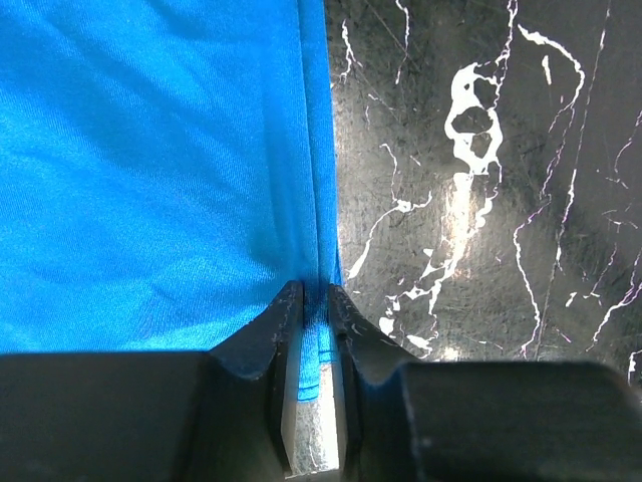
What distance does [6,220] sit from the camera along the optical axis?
13.7 cm

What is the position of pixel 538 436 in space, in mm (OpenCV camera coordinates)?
(17, 15, 31)

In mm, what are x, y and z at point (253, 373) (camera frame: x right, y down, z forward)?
(-12, 22, 67)

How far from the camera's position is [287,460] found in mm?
104

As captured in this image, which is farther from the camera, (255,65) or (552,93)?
(552,93)

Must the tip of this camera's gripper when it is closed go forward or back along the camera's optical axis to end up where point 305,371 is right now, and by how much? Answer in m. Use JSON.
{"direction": "forward", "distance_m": 0.021}

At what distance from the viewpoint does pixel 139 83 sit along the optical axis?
0.13 m

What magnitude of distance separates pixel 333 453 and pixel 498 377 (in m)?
0.20

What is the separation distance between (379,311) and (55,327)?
13.5 cm

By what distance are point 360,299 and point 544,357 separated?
4.53 inches

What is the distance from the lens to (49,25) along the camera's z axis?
11.9cm

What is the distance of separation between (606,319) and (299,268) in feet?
0.57

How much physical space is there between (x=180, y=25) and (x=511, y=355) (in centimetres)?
21.2

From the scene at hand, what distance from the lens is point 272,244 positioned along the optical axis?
15.3cm

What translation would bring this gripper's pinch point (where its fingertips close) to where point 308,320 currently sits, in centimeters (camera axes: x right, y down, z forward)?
(-0.4, 1.1, 0.9)

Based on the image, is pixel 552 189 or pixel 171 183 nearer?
pixel 171 183

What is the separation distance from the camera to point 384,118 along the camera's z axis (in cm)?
15.1

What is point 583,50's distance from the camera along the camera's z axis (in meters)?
0.15

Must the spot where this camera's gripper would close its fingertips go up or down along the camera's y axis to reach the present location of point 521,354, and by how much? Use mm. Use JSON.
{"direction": "down", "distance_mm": 40}

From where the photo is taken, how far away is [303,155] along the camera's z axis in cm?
14.3

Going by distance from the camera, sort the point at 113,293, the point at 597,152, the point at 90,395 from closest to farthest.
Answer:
the point at 90,395, the point at 113,293, the point at 597,152

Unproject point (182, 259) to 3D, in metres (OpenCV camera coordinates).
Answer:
(-0.054, 0.006, 0.151)

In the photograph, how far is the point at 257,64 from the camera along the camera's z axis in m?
0.13

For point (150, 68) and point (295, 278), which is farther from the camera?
point (295, 278)

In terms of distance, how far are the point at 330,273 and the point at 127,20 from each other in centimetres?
10.9

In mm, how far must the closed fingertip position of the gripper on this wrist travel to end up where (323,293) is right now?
8

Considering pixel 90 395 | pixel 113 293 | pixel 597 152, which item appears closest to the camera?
pixel 90 395
